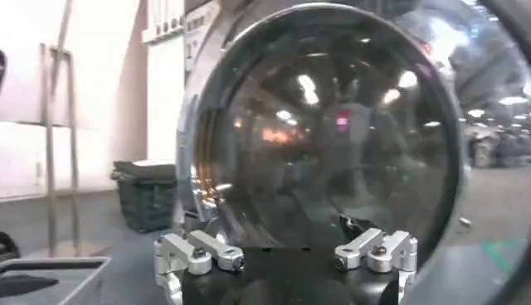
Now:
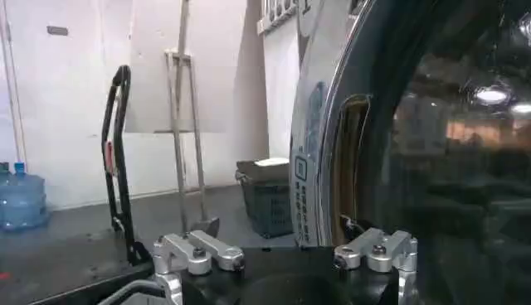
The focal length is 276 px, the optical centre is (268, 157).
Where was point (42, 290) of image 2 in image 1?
out of view
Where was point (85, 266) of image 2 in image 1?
out of view
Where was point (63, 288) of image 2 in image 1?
out of view
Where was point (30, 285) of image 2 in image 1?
out of view
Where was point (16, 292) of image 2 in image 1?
out of view
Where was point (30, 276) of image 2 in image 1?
out of view
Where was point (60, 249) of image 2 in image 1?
out of view
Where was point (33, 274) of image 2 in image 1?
out of view
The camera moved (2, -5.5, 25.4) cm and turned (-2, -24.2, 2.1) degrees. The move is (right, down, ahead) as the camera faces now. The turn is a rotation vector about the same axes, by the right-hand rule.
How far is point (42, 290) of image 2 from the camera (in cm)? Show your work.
In image 1: out of view, so can't triangulate
Depth ≈ 83.1 cm
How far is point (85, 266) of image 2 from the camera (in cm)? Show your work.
In image 1: out of view, so can't triangulate
Depth ≈ 97.8 cm
